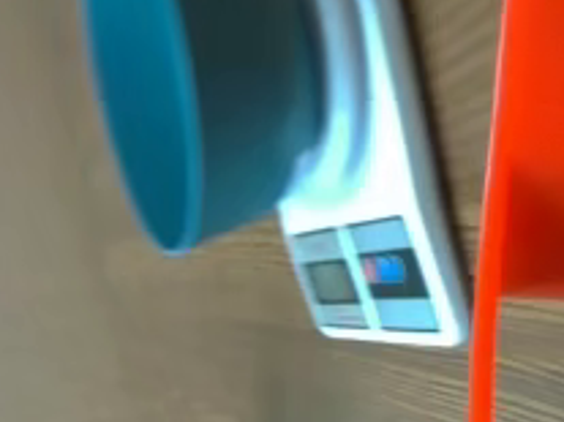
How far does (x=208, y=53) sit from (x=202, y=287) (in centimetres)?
46.5

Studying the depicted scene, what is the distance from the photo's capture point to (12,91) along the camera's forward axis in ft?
3.75

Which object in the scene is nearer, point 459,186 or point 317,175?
point 459,186

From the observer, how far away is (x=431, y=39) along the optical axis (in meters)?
0.38

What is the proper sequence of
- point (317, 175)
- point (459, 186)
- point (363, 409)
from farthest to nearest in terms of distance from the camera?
point (363, 409) > point (317, 175) > point (459, 186)

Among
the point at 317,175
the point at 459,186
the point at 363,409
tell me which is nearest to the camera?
the point at 459,186

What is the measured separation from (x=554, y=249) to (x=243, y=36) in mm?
280

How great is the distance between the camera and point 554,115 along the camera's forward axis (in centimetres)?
8.5

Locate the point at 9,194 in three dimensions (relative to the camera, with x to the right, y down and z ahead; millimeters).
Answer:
(-304, -18, 1137)

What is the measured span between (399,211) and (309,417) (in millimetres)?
263

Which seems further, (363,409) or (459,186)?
(363,409)

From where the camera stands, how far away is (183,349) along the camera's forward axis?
90.2cm

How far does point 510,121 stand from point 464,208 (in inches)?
11.68

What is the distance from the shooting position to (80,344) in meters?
1.16

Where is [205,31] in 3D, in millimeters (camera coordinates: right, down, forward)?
(-26, -67, 350)

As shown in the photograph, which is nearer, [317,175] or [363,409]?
[317,175]

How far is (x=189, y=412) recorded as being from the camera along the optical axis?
3.052 feet

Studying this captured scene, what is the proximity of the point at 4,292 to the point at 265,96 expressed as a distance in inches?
32.81

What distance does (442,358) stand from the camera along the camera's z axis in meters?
0.42

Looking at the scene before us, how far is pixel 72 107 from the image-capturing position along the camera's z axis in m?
1.15

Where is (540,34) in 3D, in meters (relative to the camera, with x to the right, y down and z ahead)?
(0.025, -0.018, 0.085)

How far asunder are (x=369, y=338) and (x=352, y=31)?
16.3cm

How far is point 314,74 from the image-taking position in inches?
14.99
